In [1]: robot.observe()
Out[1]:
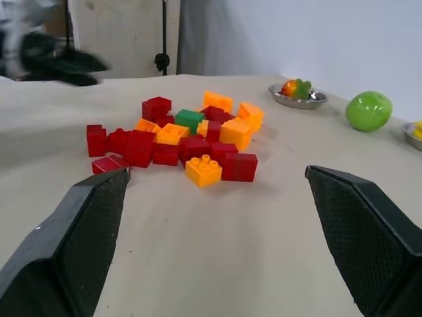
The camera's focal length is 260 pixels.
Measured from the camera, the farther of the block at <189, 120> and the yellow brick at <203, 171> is the block.
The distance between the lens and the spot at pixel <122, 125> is 16.4 inches.
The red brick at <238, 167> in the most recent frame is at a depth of 12.3 inches.
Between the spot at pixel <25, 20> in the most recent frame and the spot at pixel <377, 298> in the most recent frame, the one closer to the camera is the spot at pixel <377, 298> in the most recent frame.
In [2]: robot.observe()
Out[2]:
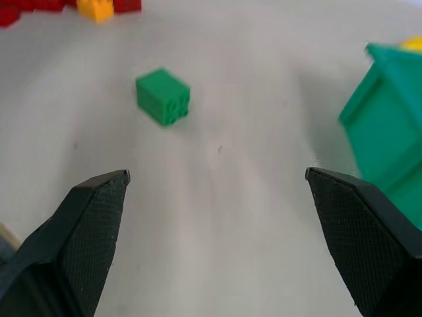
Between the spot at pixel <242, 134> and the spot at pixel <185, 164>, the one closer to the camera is the spot at pixel <185, 164>.
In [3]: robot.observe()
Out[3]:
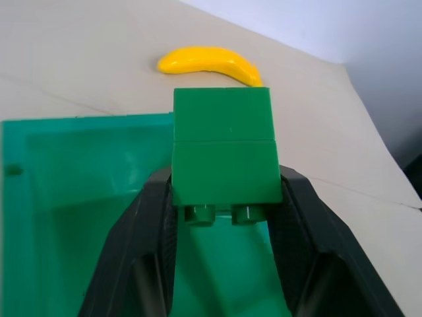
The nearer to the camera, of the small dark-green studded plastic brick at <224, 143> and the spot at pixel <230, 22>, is the small dark-green studded plastic brick at <224, 143>.
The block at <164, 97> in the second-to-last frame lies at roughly 8.7 inches from the camera.
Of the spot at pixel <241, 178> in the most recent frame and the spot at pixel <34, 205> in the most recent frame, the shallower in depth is the spot at pixel <241, 178> in the most recent frame.
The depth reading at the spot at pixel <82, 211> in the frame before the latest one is 2.6 inches.
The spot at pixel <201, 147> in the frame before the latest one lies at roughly 9.2 inches from the camera.
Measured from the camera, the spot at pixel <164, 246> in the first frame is 8.7 inches away.
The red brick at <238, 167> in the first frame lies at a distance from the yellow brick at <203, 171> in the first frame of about 1.8 inches.
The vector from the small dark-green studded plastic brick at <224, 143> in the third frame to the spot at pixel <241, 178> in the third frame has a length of 0.5 inches.
